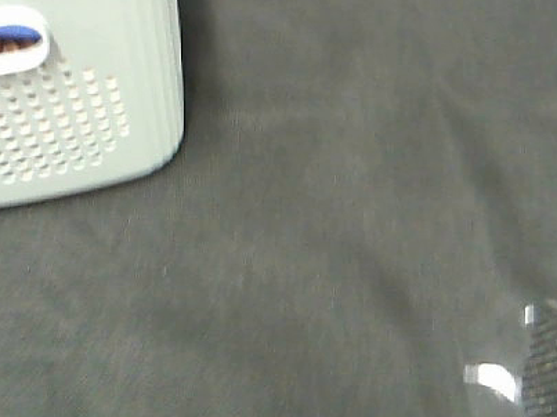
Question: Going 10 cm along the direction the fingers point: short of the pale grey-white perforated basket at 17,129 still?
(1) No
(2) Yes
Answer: (2)

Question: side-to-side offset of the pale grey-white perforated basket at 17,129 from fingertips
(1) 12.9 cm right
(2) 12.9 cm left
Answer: (2)

